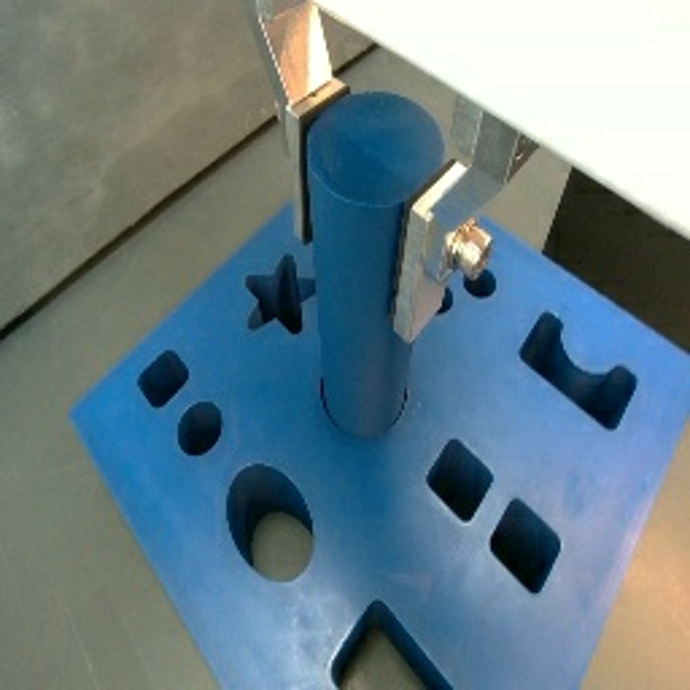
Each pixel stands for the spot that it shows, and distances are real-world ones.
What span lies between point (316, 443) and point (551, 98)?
15.4cm

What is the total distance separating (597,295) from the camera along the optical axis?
0.755ft

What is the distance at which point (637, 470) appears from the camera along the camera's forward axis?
0.186 meters

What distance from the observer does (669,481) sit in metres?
0.232

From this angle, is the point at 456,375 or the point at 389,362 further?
the point at 456,375

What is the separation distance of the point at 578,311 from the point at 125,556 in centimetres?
26.9

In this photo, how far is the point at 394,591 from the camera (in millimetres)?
172

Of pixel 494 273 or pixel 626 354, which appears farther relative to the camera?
pixel 494 273

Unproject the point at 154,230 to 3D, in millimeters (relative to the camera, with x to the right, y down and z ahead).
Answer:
(-152, -74, 351)

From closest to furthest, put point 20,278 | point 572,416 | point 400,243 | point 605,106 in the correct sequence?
point 605,106 → point 400,243 → point 572,416 → point 20,278

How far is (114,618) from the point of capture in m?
0.221

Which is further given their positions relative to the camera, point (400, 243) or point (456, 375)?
point (456, 375)

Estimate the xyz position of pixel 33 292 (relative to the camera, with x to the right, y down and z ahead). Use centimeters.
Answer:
(-22.8, -3.1, 31.4)

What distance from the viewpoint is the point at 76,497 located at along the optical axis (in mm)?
251

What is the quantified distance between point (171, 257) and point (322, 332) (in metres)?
0.219

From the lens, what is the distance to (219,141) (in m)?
0.381

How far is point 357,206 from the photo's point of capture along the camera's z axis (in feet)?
0.374

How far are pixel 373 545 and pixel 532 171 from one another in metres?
0.289

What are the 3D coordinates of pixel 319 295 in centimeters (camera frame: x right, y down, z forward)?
(-0.6, -1.4, 15.1)

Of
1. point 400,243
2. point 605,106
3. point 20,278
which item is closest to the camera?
point 605,106

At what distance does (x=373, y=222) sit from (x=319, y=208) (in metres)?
0.018

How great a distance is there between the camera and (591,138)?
7.0 centimetres

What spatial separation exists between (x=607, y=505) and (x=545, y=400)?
4.3 centimetres
